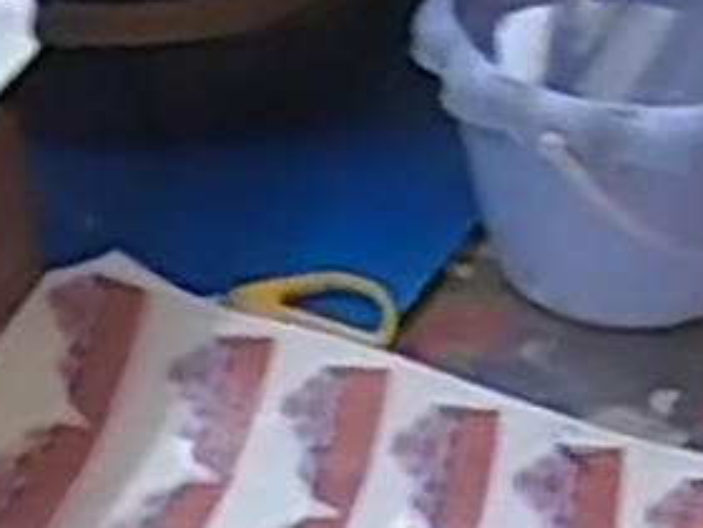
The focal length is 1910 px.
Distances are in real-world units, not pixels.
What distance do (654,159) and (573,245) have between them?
3.95 inches

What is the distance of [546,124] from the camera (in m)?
0.649

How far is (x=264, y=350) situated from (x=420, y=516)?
9.9 cm

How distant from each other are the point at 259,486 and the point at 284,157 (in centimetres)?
21.1

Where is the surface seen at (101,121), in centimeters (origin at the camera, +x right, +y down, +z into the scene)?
(-10.2, -5.8, 78.9)

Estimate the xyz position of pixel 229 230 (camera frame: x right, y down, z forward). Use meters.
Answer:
(-0.053, -0.015, 0.839)

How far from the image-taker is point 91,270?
715mm

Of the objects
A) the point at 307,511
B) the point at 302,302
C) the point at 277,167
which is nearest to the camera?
the point at 307,511

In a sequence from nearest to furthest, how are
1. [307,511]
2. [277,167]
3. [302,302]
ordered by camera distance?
[307,511] → [302,302] → [277,167]

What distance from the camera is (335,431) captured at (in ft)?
2.222

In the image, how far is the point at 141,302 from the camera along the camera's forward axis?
71.9cm

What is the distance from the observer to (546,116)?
0.646 metres

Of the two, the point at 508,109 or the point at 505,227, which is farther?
the point at 505,227

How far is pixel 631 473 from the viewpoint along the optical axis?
662mm

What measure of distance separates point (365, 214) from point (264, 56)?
0.095 metres

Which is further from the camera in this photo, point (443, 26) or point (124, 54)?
point (124, 54)

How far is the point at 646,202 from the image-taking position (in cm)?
64.7

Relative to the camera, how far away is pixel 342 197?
853 mm

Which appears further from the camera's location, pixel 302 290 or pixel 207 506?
pixel 302 290

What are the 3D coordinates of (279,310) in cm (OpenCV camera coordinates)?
(-2.7, 1.7, 72.5)

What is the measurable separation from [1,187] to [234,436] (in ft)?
0.393

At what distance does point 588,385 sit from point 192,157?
22.0 centimetres

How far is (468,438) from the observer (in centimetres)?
67.6
